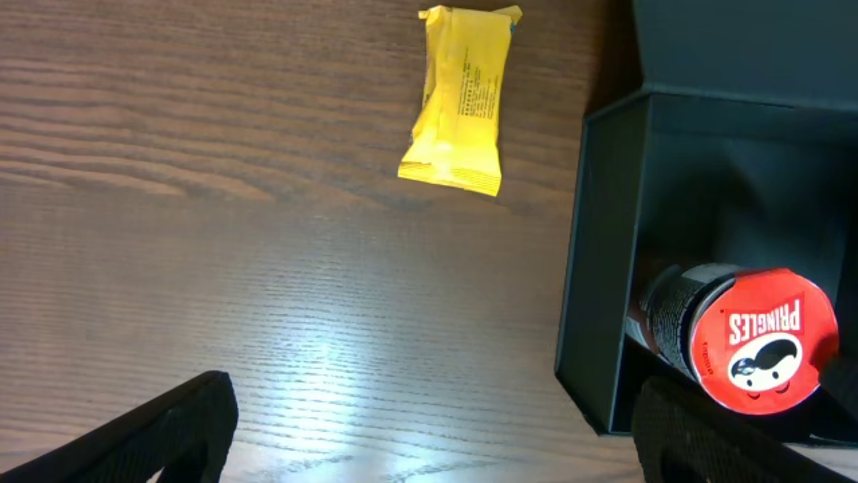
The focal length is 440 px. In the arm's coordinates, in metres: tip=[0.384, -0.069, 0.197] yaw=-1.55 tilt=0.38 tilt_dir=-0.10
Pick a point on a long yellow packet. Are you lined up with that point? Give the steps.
Long yellow packet: at (451, 156)
Spot straight below the gripper: (416, 267)
Gap right in the picture ~ 0.021 m
Gap up in the picture ~ 0.074 m
Picture right, in the arm's axes = (cos(yaw), sin(yaw)) = (cos(-1.55), sin(-1.55)) = (0.021, -1.000)
Picture up, in the arm's axes = (-sin(yaw), cos(yaw)) = (1.000, 0.021)
Move = gap right * picture right + gap up * picture up = 0.021 * (0.021, -1.000) + 0.074 * (1.000, 0.021) = (0.074, -0.019) m
Goal = tip + move = (0.384, -0.069) + (0.074, -0.019) = (0.458, -0.088) m
Distance to move = sqrt(0.074**2 + (-0.019)**2) = 0.076 m
Lined up (within 0.02 m)? 0.076 >= 0.02, so no
